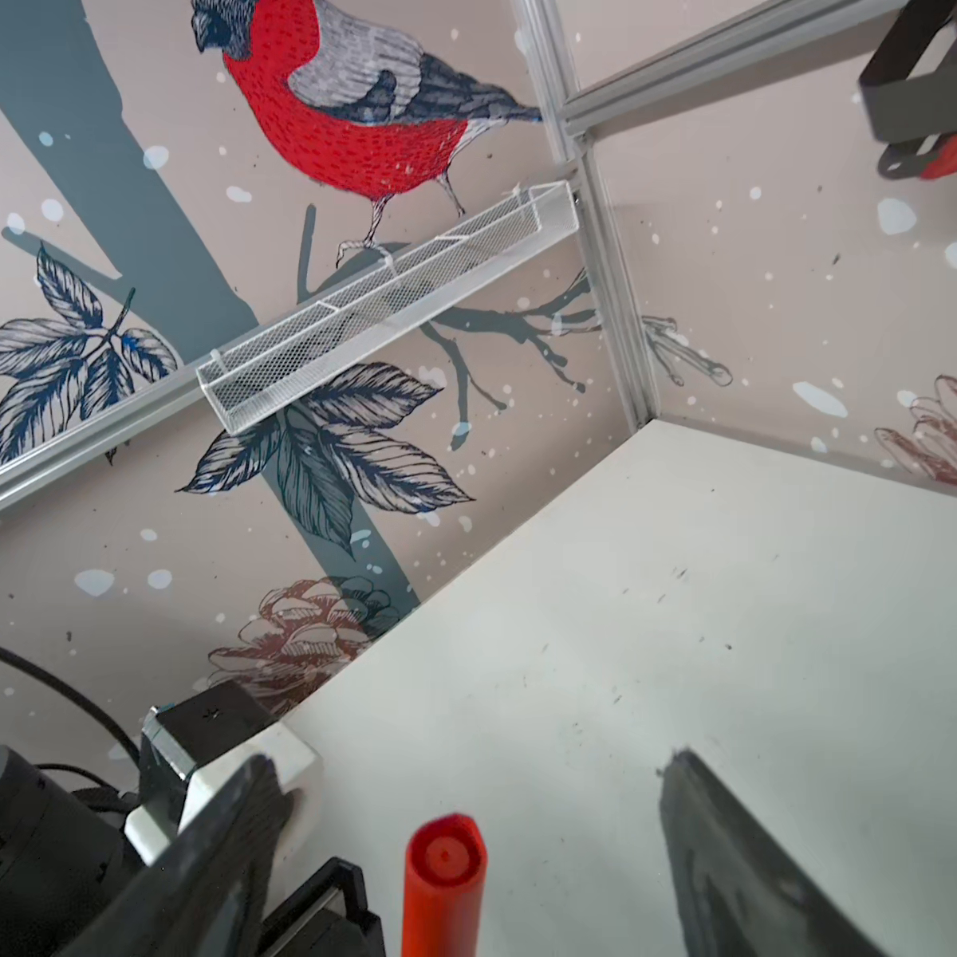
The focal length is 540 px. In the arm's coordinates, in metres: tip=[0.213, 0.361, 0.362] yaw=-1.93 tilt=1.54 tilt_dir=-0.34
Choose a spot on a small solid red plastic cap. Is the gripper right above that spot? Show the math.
Small solid red plastic cap: pixel (445, 852)
Where the gripper would land: (504, 845)
Error right in the image ≈ -0.012 m
Error up in the image ≈ 0.000 m
Image right, in the arm's axes = (cos(yaw), sin(yaw)) = (cos(-1.93), sin(-1.93)) = (-0.352, -0.936)
Image up, in the arm's axes = (-sin(yaw), cos(yaw)) = (0.936, -0.352)
Move = error right * image right + error up * image up = -0.012 * (-0.352, -0.936) + 0.000 * (0.936, -0.352) = (0.004, 0.011) m
Target = tip + move = (0.213, 0.361) + (0.004, 0.011) = (0.217, 0.372) m
Length of the move = sqrt(0.004^2 + 0.011^2) = 0.012 m
Lined up (within 0.02 m)? 0.012 < 0.02, so yes
